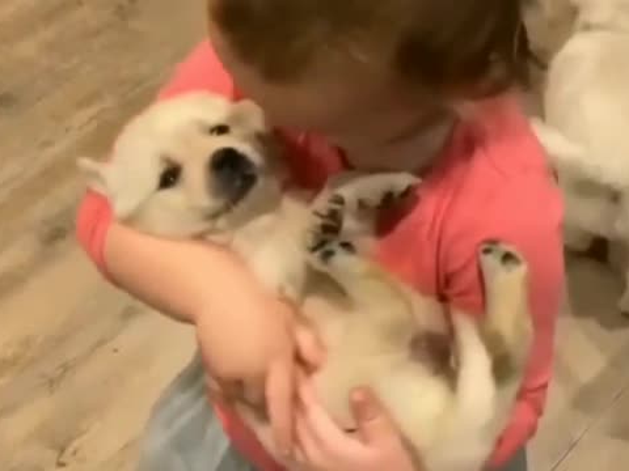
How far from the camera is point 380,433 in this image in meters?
0.84

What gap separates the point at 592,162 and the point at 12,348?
2.24 feet

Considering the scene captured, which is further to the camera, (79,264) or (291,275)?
(79,264)

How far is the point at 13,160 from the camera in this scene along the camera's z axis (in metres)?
1.86

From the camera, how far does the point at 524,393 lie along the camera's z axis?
89 cm

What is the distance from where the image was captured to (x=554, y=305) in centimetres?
88

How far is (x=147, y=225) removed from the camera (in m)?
0.94

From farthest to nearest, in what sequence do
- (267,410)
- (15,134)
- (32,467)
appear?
(15,134) > (32,467) > (267,410)

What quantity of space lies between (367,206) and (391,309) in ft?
0.21

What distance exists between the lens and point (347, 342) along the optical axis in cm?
89

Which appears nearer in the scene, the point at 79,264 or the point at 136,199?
the point at 136,199

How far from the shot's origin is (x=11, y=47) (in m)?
2.01

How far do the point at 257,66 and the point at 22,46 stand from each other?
128 cm

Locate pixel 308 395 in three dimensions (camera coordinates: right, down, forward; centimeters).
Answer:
(0, 10, 87)

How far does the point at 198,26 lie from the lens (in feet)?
6.62

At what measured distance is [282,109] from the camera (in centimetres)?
81

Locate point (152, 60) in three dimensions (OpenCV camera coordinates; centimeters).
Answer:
(-22, -24, 197)

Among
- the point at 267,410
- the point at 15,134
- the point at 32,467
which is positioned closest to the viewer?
the point at 267,410

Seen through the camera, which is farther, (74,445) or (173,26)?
(173,26)

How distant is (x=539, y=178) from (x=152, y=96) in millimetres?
1115

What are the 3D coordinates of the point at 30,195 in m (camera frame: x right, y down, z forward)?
(-0.35, -0.05, 1.81)

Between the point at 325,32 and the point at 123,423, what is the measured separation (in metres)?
0.91

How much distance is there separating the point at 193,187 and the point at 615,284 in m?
0.89
